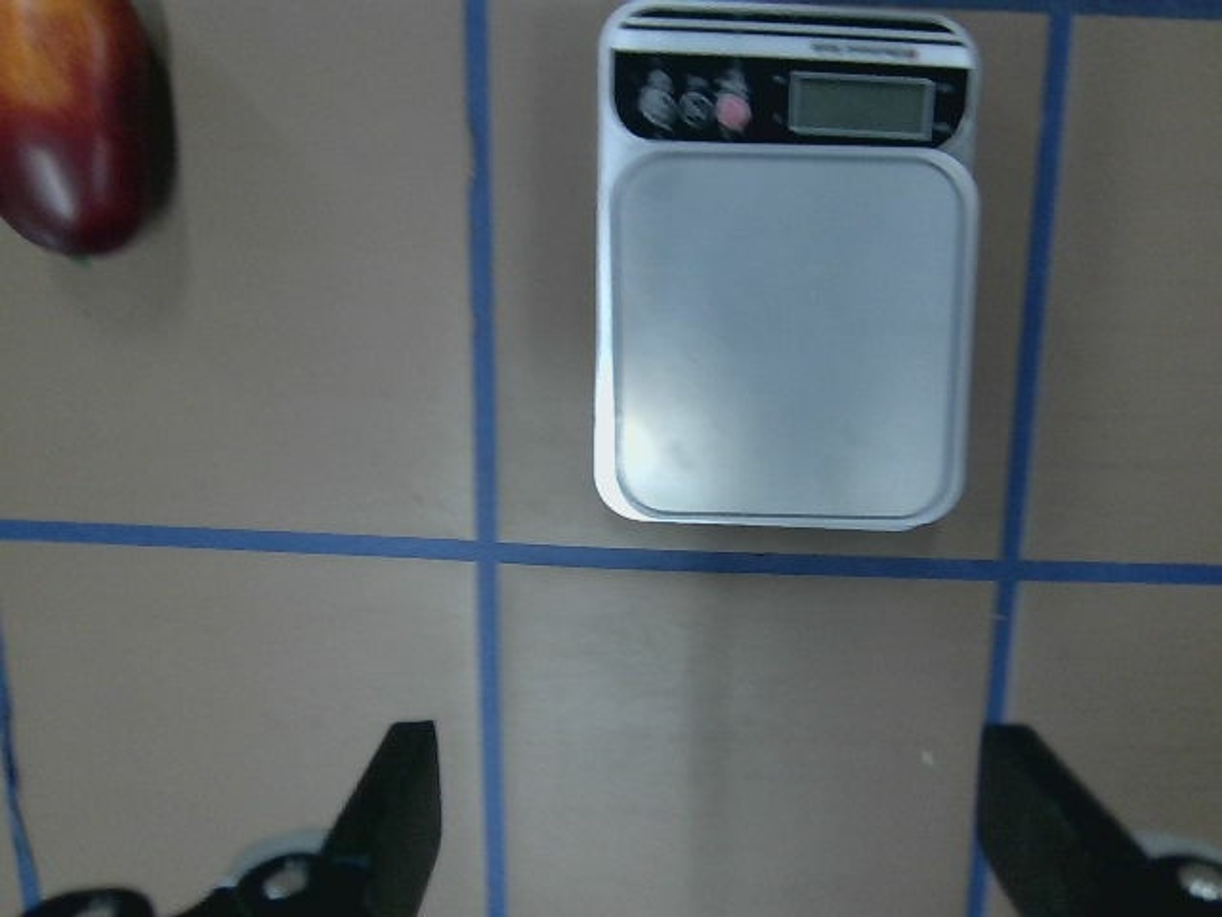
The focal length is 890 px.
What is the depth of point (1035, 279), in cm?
38.9
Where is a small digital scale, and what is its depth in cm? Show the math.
Location: (787, 190)
Endpoints: (599, 262), (975, 268)
Apparent size = sqrt((975 - 599)^2 + (268 - 262)^2) = 376 px
Real size ≈ 14.9 cm
Depth = focal length * real size / apparent size = 890 * 14.9 / 376 = 35.3 cm
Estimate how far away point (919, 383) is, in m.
0.37
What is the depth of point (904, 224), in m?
0.35
